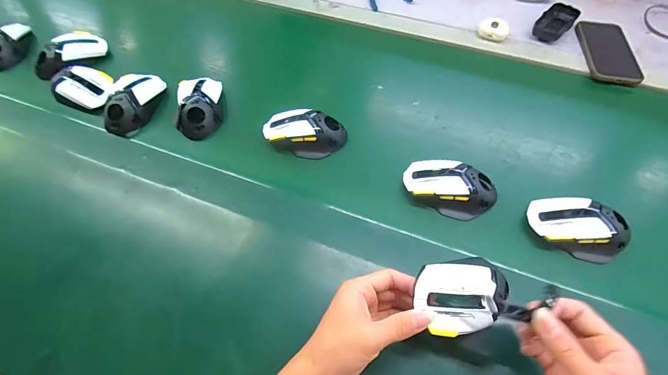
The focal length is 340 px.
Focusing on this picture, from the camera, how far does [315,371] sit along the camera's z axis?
11.02 inches

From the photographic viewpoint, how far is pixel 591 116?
578 mm

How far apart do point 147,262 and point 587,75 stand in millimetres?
720

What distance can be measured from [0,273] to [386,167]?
470 mm

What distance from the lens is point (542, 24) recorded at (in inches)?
24.34

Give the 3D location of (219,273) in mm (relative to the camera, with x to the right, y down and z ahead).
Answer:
(-137, 103, 408)

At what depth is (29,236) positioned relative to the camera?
417mm

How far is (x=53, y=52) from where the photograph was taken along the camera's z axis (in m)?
0.56

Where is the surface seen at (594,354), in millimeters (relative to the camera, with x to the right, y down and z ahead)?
(206, 132, 270)

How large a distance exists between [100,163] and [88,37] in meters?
0.28

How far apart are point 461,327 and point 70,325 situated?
1.276 ft

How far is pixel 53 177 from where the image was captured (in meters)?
0.47

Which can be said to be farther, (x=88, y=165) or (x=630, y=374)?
(x=88, y=165)

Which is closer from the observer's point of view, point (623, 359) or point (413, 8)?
point (623, 359)

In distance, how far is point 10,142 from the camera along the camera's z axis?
509 millimetres

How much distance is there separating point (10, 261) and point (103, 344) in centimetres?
15.1

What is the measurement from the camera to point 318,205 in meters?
0.45

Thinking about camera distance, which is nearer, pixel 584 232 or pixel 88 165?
pixel 584 232

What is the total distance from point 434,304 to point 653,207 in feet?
2.67

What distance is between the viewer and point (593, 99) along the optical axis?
0.57 m

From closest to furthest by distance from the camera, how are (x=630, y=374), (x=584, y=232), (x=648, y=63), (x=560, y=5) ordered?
(x=630, y=374)
(x=584, y=232)
(x=648, y=63)
(x=560, y=5)

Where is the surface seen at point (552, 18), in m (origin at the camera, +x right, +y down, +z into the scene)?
(0.402, -0.313, 0.630)

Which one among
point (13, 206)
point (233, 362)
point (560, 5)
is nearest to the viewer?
point (233, 362)
